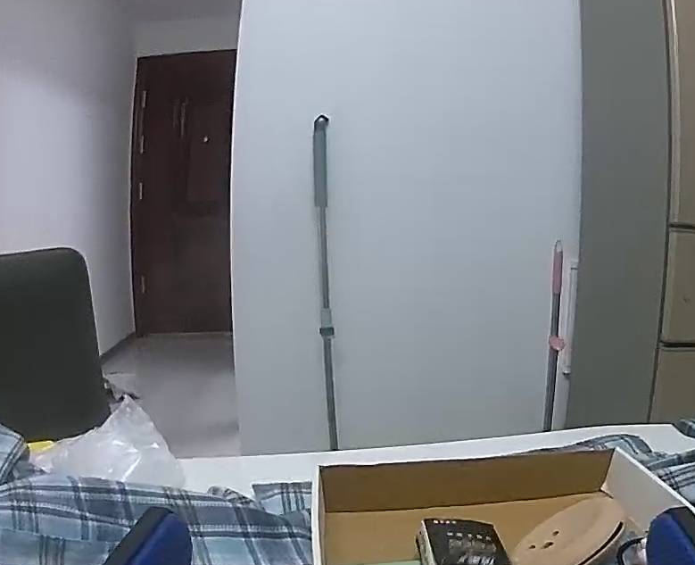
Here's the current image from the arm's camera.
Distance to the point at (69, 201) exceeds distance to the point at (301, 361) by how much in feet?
4.8 ft

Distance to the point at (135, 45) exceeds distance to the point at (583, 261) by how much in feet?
7.7 ft

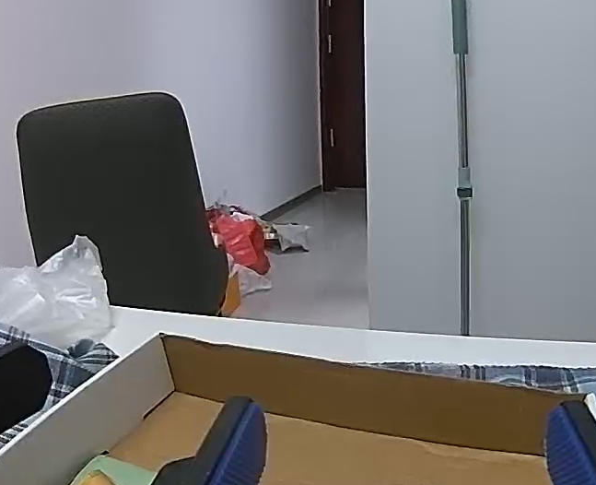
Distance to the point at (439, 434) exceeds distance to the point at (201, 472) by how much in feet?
0.6 ft

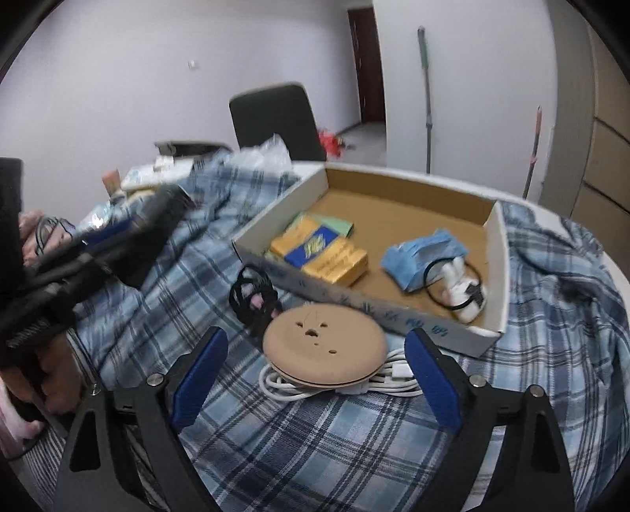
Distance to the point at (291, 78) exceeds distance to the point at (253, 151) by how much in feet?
5.3 ft

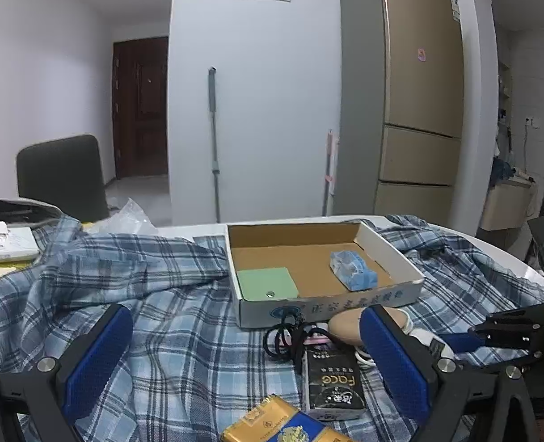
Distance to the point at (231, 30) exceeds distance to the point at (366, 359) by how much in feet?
3.1 ft

